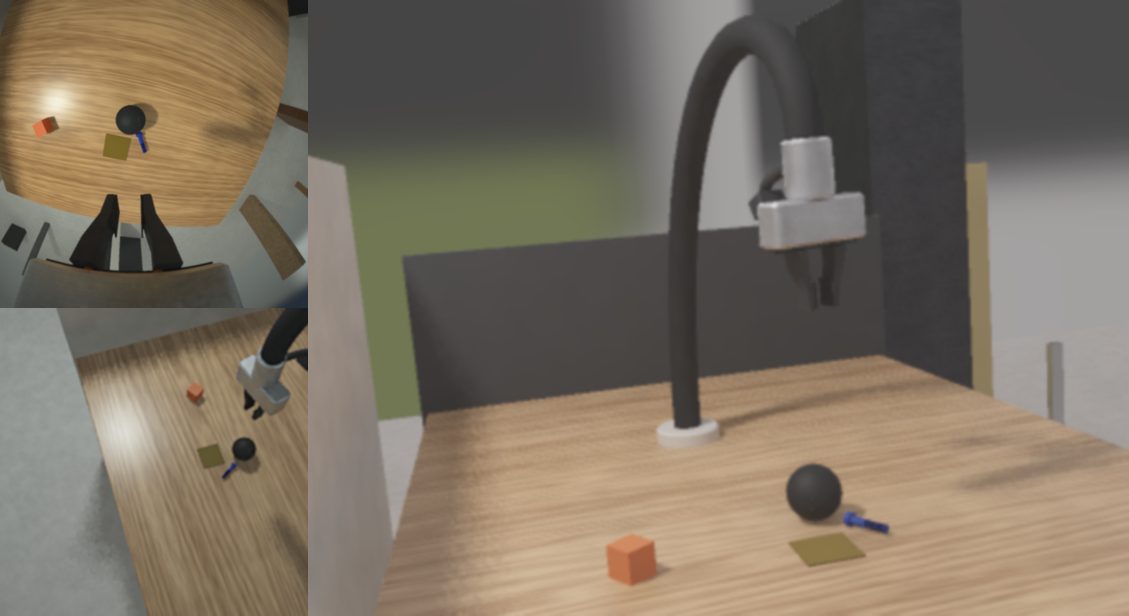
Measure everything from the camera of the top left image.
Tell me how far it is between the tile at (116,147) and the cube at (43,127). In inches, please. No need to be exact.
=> 7 inches
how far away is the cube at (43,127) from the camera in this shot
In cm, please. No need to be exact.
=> 26 centimeters
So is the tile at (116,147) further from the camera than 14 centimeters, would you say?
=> yep
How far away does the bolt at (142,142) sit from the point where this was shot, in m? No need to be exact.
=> 0.33 meters
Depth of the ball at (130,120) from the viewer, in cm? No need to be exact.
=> 26 centimeters
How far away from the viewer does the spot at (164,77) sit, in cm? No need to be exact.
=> 29 centimeters
